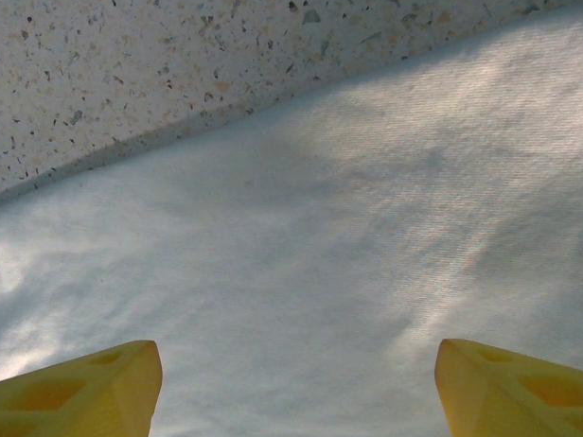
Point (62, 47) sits 14.3 cm from the camera.
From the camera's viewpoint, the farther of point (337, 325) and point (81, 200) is point (81, 200).
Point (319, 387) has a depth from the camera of 14.0 cm.
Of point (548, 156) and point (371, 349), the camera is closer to point (548, 156).
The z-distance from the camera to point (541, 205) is 10.6 cm.
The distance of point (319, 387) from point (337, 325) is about 2.7 cm.
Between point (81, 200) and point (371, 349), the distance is 13.1 cm.
